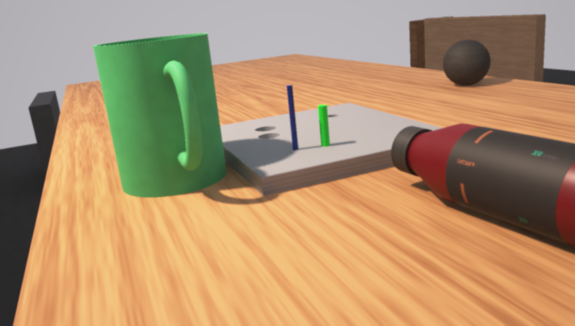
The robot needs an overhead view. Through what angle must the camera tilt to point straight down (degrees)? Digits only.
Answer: 73
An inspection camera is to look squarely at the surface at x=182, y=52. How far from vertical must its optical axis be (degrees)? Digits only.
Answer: 90
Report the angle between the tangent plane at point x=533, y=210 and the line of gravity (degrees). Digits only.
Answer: 9
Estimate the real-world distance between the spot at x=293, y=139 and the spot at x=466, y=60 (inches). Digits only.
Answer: 13.0
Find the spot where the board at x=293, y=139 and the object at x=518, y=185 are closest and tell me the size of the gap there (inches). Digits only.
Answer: 1.4
